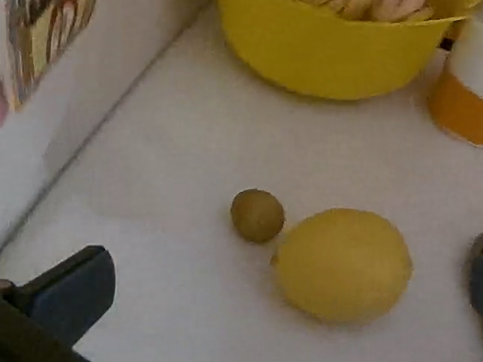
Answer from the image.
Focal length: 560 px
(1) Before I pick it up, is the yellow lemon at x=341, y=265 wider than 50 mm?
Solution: yes
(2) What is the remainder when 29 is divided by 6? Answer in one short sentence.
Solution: The remainder is 5.
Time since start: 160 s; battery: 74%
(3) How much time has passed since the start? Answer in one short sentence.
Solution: 160 s have passed since the start.
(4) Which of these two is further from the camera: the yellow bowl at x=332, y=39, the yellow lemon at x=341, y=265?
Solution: the yellow bowl
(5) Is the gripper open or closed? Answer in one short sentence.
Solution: The gripper is open.
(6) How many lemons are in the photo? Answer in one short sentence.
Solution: There is one lemon.
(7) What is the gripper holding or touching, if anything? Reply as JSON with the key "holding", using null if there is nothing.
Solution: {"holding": null}
